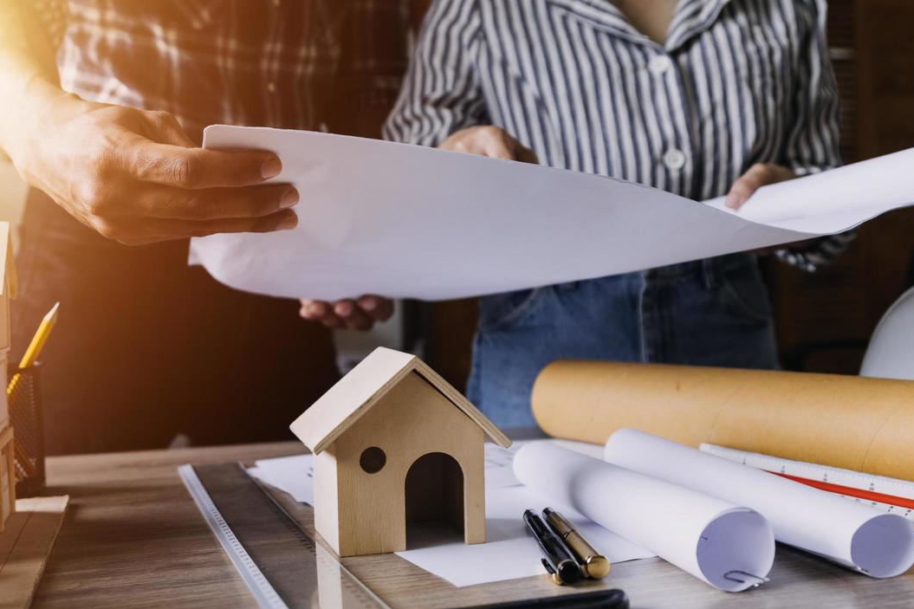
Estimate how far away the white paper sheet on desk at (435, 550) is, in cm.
59.6
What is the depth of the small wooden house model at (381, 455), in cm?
60.2
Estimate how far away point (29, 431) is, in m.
0.80
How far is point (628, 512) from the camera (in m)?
0.54
